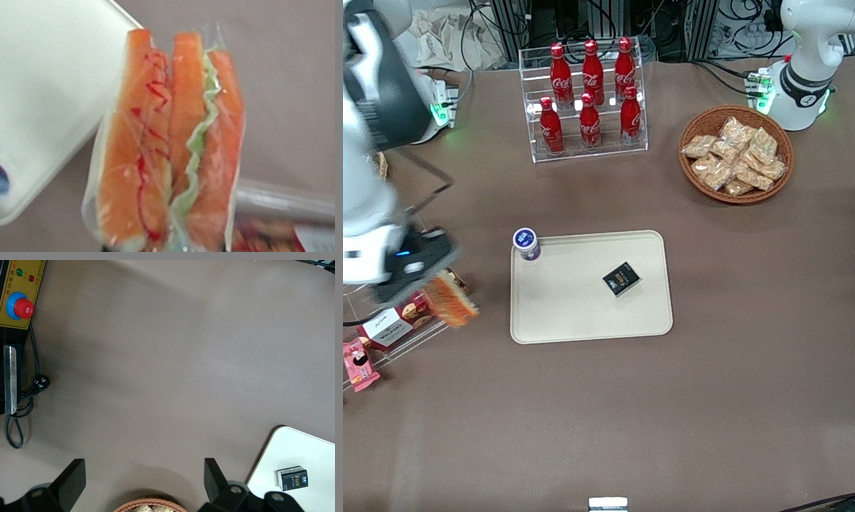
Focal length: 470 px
Query: Let me know the depth of point (258, 205).
Result: 0.519 meters
Query: The sandwich at (171, 140) further away than point (323, 19)?
Result: no
Query: Tell me the distance from the camera to point (199, 119).
Result: 0.153 meters
Query: Need depth of point (43, 204) from the camera.
Result: 0.522 meters
